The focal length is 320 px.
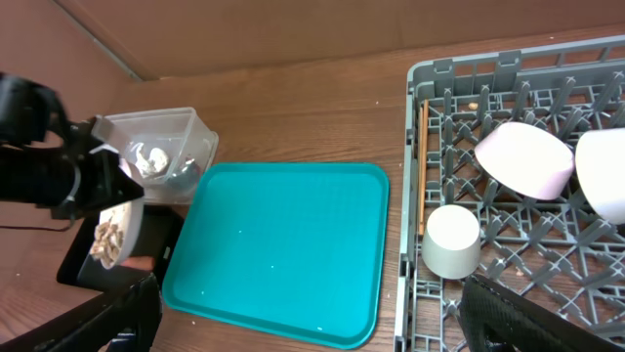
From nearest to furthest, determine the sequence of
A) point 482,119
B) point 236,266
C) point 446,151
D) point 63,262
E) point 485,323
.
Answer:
point 485,323 → point 446,151 → point 482,119 → point 236,266 → point 63,262

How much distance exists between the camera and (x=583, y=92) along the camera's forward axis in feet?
1.646

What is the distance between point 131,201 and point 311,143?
0.348 metres

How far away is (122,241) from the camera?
1.597 feet

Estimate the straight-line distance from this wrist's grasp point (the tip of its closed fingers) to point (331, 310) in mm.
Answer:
436

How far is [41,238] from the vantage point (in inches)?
32.66

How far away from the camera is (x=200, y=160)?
70.1 cm

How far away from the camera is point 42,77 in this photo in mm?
837

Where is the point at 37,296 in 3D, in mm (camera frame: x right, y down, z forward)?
(-634, 285, 731)

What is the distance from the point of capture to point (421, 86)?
1.811 ft

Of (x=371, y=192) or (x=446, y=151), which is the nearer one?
(x=446, y=151)

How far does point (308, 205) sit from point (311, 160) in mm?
99

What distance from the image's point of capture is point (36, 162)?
336 mm

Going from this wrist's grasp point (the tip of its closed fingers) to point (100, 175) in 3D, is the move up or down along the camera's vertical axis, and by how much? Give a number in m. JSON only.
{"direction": "up", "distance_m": 0.033}

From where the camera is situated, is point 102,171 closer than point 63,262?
Yes

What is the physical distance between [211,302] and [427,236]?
40.1 centimetres

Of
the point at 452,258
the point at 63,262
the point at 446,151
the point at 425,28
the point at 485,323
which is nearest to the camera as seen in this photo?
the point at 485,323

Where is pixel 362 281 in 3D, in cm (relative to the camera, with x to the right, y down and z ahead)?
(8.3, 16.7, 49.6)

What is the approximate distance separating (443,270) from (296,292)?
242 millimetres

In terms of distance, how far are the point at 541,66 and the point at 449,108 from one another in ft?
0.482

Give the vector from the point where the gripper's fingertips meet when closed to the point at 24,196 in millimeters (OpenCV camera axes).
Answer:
(-300, -12, 236)

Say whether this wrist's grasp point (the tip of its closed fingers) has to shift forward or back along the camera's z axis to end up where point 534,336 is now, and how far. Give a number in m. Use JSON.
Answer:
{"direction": "back", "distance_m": 0.030}

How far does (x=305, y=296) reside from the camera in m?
0.515

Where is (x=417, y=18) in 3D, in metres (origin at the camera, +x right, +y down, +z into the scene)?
(0.214, -0.310, 0.624)

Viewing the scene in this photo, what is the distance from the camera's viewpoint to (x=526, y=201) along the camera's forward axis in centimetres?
45.1

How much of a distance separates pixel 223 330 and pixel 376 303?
0.270 meters

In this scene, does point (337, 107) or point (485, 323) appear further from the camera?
point (337, 107)
